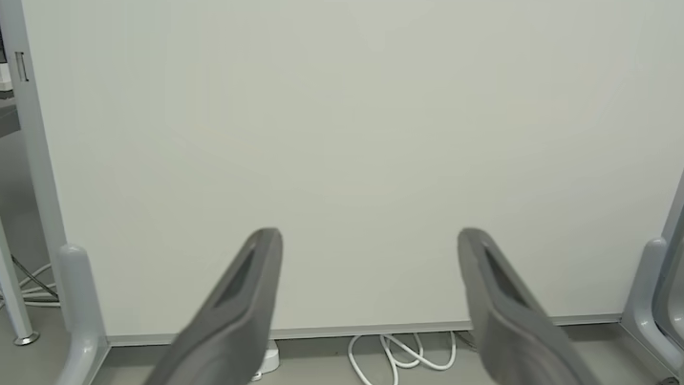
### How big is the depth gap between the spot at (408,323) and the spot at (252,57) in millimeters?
180 mm

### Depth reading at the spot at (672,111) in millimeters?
694 mm

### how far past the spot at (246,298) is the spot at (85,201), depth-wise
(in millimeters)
600 mm

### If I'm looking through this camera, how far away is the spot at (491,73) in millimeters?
653 mm

